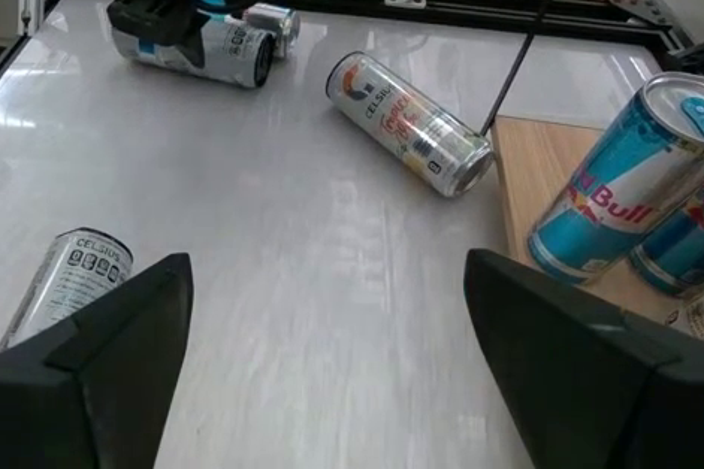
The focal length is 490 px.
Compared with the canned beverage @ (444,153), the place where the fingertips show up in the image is lower.
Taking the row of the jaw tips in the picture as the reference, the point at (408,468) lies below it.
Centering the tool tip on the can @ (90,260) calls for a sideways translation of 13 cm to the left.
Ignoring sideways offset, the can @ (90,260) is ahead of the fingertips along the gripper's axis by 17 cm.
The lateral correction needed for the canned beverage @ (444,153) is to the right.
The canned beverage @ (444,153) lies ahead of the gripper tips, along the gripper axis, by 28 cm.
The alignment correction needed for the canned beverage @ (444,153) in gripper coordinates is 12 cm to the right and 5 cm down.
